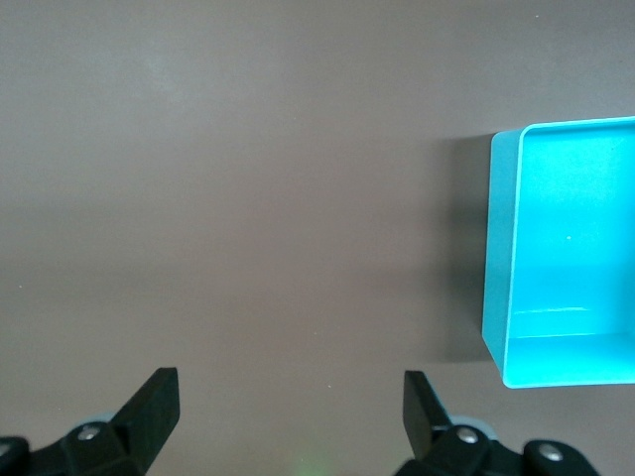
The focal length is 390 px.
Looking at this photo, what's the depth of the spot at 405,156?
0.51 metres.
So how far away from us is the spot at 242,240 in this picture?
0.54 metres.
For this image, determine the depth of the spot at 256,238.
0.54 metres.
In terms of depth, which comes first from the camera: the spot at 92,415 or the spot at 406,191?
The spot at 406,191.
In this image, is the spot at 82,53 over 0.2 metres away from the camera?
Yes.
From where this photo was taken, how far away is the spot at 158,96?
0.50 metres.
